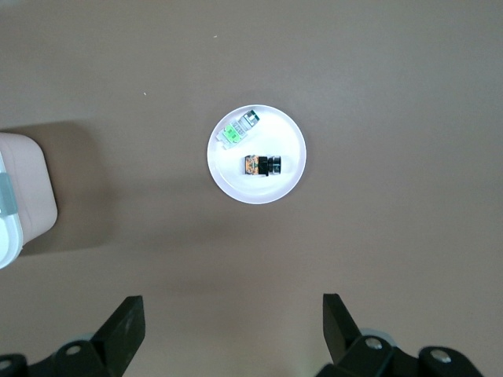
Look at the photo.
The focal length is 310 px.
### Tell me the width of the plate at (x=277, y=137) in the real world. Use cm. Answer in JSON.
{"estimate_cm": 18.4}

